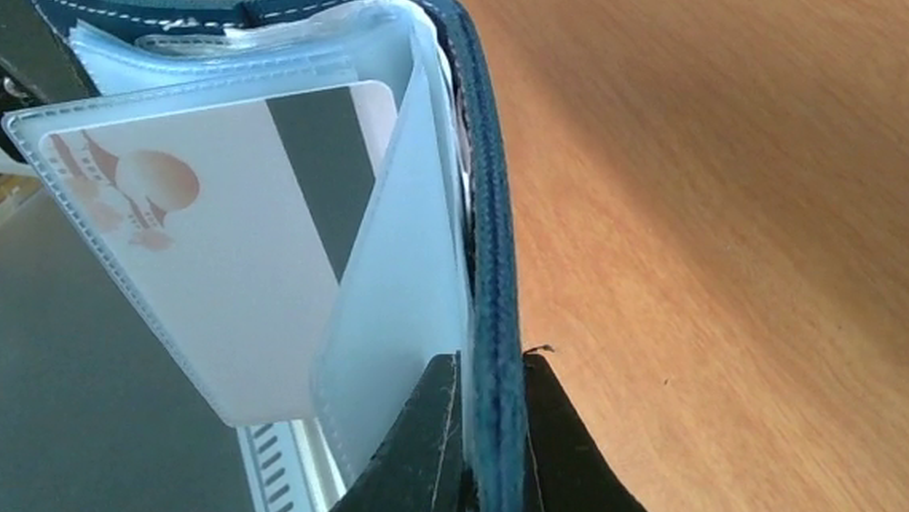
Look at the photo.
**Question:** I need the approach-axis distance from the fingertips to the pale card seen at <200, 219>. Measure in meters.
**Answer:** 0.038 m

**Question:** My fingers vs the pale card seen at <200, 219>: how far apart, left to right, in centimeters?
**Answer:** 5.9 cm to the left

